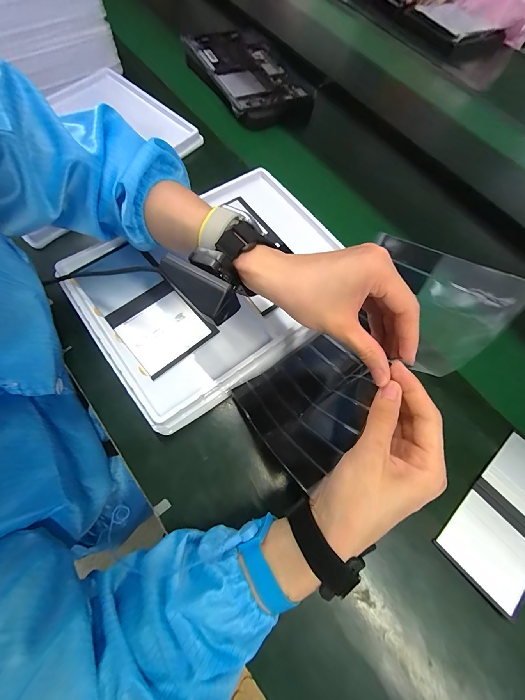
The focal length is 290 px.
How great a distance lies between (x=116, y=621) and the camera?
0.228 meters

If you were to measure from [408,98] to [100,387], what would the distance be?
2.951 feet

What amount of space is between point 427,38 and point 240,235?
95.6cm

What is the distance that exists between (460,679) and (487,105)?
3.422ft

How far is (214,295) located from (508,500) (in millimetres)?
390

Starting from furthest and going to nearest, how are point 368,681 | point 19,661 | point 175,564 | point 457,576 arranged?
point 457,576 → point 368,681 → point 175,564 → point 19,661

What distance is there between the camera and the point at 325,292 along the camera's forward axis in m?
0.218

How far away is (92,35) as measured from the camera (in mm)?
491

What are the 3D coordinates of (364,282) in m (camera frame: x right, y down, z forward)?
(0.074, -0.049, 0.212)

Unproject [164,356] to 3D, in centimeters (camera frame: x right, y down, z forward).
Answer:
(-11.0, 0.7, 32.8)

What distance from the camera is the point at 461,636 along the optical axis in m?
0.281

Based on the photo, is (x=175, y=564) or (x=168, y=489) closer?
(x=175, y=564)

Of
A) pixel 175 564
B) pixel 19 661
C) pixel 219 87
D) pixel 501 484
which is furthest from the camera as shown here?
pixel 219 87

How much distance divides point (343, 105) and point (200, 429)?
27.79 inches

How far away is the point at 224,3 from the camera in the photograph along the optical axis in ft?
2.316

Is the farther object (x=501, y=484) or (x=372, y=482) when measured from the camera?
(x=501, y=484)

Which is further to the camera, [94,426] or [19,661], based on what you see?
[94,426]

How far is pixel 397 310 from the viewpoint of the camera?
223 mm

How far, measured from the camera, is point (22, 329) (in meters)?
0.264

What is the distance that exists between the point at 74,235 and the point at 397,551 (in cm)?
56.1

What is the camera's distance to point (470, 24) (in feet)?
2.596

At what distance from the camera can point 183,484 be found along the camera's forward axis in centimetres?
31.5

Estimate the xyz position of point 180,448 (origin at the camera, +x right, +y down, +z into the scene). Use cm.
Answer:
(-9.3, 11.2, 33.1)
